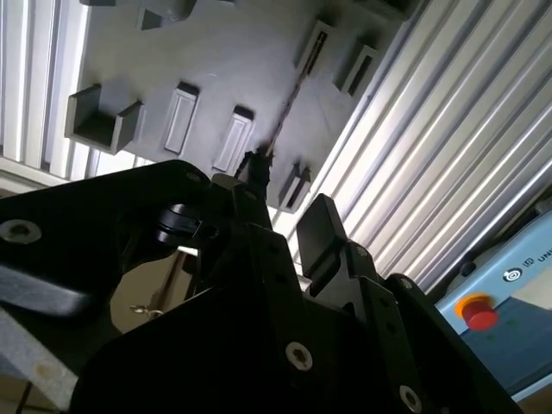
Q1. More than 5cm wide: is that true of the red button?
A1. no

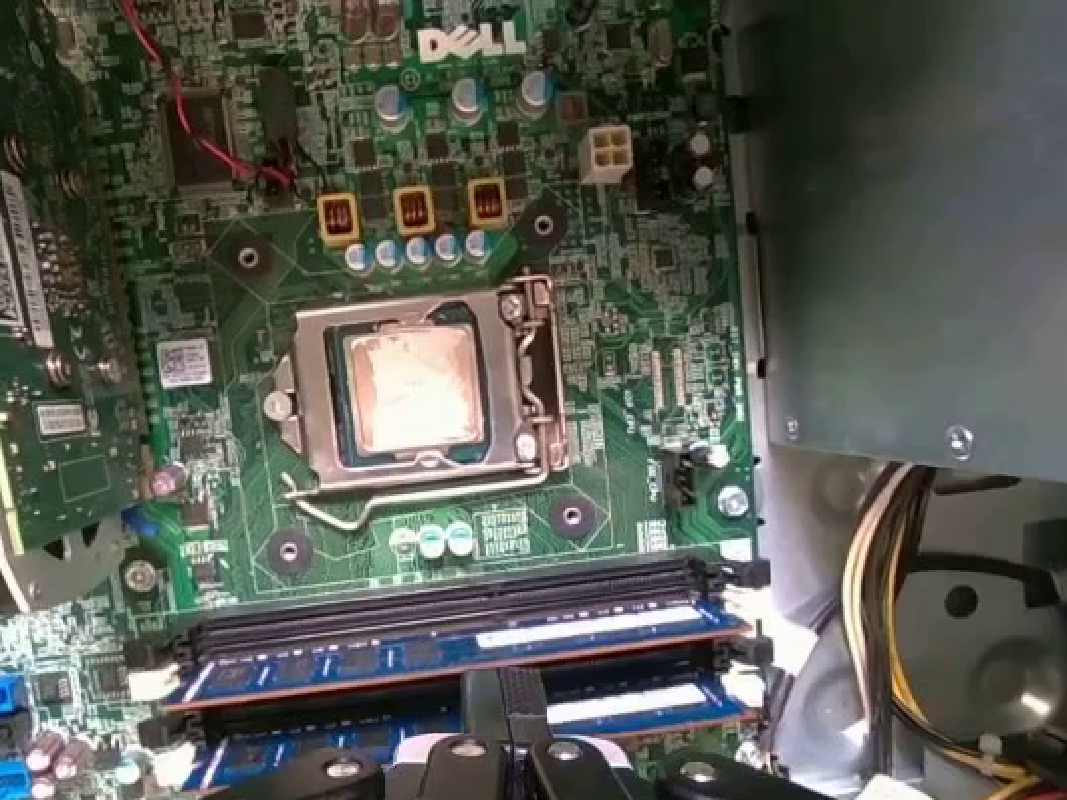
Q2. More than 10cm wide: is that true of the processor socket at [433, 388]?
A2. no

